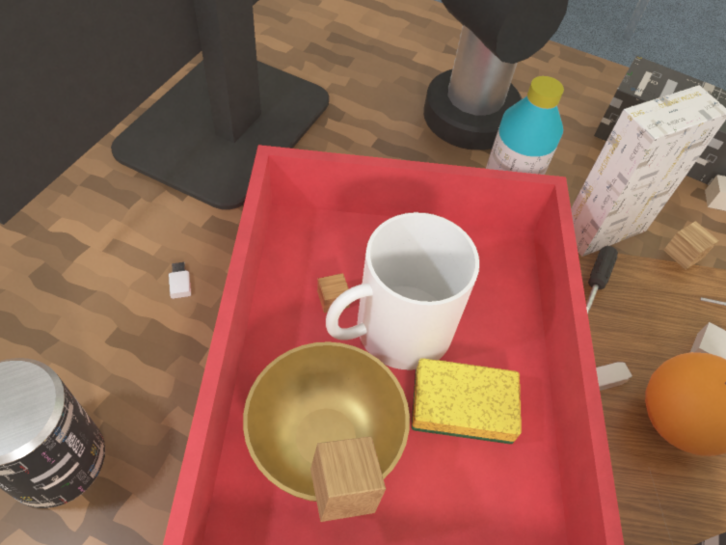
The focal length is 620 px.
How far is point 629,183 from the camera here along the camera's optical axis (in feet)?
1.824

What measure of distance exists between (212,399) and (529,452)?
0.867 ft

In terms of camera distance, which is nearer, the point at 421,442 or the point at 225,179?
the point at 421,442

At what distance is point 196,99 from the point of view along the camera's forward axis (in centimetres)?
72.4

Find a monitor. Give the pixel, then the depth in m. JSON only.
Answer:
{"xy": [110, 64], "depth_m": 0.502}

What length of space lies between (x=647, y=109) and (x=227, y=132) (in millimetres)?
420

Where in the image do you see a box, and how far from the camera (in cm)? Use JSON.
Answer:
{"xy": [643, 166], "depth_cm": 54.1}

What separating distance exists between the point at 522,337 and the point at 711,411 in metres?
0.165

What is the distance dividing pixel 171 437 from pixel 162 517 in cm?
6.2

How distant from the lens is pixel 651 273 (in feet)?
2.101

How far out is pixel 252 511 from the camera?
47.8 cm

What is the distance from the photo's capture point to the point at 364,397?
52.2cm

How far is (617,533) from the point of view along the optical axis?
0.419m

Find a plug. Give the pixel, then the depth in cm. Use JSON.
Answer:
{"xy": [179, 281], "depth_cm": 58.5}

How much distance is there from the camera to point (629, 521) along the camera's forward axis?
0.497m

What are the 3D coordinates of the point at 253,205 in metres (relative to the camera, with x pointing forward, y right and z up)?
(0.557, -0.098, 0.059)

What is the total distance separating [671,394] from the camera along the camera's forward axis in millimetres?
497

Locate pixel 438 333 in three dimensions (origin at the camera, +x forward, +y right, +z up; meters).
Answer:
(0.508, 0.061, -0.050)

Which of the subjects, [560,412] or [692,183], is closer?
[560,412]

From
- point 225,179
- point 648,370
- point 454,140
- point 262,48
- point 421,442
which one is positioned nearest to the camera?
point 421,442

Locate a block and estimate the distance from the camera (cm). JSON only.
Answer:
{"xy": [724, 193], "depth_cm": 67.9}
